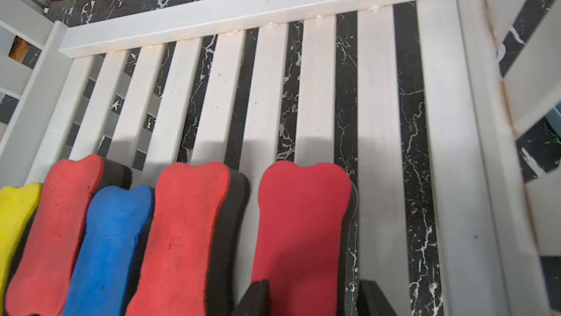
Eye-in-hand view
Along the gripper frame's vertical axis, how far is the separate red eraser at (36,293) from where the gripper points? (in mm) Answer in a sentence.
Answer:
It's 25 mm down.
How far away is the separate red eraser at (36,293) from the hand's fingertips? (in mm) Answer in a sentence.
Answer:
That's about 130 mm.
